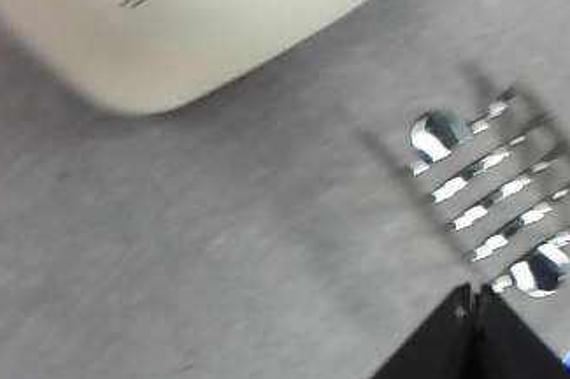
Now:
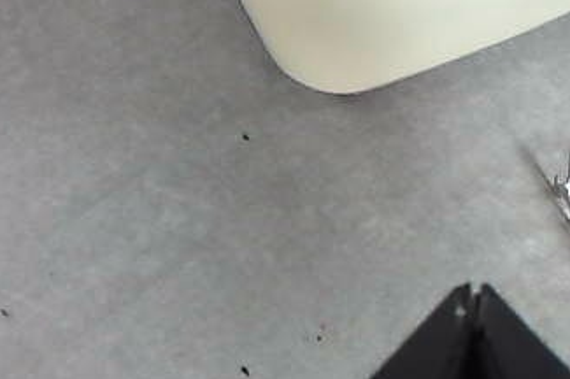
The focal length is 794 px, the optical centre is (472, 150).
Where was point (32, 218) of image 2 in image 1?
out of view
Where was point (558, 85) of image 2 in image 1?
[388, 64]
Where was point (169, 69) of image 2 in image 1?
out of view
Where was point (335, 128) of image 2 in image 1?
[163, 150]
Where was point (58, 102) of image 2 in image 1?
out of view
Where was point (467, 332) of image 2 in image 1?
on the gripper
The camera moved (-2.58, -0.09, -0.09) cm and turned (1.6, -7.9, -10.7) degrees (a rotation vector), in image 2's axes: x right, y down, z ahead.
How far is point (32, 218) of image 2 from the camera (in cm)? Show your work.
Same point in image 1: out of view, so can't triangulate
Estimated depth: about 41.5 cm
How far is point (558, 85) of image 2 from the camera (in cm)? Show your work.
Same point in image 1: (388, 64)
Lens distortion: small
Without the rotation = (388, 64) rotated by (-1.6, 7.9, 10.7) degrees = (512, 83)
Disparity in x = 512 - 558 = -46 px
Pixels from centre = 512 - 472 = 40 px
Depth = (focal length * move right - pixels from centre * move ahead) / disparity = (794 * (-2.58) - 40 * (-0.09)) / (-46) = (-2048.52 - (-3.6)) / (-46) = -2044.92 / (-46) = 44.5 cm
